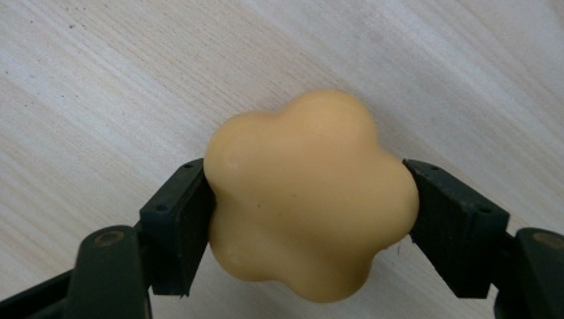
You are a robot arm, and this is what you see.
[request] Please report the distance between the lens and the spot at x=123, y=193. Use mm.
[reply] ~125mm
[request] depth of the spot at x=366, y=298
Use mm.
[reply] ~127mm
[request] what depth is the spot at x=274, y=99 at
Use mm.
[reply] ~116mm
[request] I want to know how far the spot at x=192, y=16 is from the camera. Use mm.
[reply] ~113mm
